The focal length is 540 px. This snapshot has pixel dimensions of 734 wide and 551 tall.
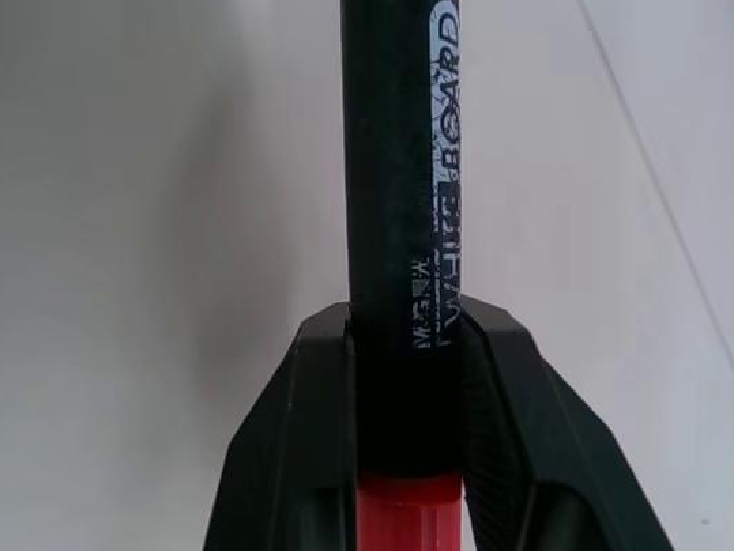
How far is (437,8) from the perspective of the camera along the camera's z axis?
72 millimetres

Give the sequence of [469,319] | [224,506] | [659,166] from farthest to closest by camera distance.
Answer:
1. [659,166]
2. [469,319]
3. [224,506]

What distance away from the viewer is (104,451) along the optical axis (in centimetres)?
9.0

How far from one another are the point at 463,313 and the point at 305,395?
0.031 m

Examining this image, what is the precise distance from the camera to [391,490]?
82 millimetres

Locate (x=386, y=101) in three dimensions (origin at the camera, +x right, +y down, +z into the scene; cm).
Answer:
(0.3, -2.4, 7.3)

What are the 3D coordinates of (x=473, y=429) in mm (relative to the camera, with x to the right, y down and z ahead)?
(15, 22, 75)

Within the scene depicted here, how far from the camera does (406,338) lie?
79mm

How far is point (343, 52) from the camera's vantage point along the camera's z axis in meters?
0.076

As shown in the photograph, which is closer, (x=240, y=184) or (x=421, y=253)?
(x=421, y=253)

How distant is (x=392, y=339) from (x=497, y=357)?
0.051 feet

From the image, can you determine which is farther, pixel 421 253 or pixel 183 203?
pixel 183 203

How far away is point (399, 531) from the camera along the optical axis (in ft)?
0.272

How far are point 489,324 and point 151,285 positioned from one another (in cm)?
6.3

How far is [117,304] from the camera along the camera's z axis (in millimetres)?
98

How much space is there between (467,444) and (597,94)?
0.517 ft

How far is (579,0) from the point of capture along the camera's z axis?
0.632 ft

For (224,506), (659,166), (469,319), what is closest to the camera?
(224,506)

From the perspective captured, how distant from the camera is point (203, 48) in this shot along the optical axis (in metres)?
0.109

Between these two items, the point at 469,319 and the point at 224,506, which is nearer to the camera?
the point at 224,506

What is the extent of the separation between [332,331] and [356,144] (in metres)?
0.027

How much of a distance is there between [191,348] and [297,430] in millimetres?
46

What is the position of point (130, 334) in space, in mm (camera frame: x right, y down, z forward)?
(-43, 11, 98)
